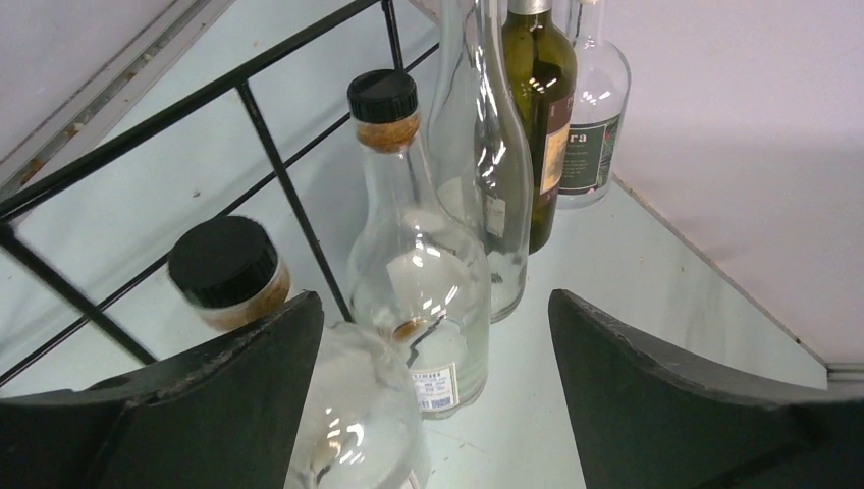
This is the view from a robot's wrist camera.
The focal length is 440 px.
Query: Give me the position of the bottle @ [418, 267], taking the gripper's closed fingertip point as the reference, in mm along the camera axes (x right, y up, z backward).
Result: [-7, 5, -98]
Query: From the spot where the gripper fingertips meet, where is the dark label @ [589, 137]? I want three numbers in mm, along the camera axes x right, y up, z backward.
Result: [140, 114, -240]
